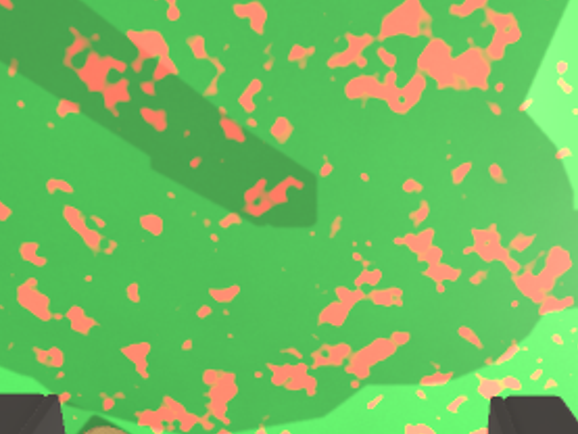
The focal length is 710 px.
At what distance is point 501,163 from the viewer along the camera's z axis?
135mm

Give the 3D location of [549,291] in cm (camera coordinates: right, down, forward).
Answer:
(5.4, 1.5, 14.3)

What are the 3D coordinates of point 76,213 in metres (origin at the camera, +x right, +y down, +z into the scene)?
(-0.042, 0.000, 0.143)

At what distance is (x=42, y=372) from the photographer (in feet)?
0.510

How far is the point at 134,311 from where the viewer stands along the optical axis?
14.9 cm

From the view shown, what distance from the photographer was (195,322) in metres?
0.149

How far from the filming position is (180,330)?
0.493ft

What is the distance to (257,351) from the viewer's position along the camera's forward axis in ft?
0.495

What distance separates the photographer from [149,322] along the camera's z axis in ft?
0.492

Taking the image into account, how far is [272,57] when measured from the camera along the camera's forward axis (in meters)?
0.131

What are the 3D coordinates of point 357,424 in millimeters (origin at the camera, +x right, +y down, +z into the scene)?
(16, 47, 155)

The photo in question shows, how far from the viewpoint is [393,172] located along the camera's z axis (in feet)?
0.448
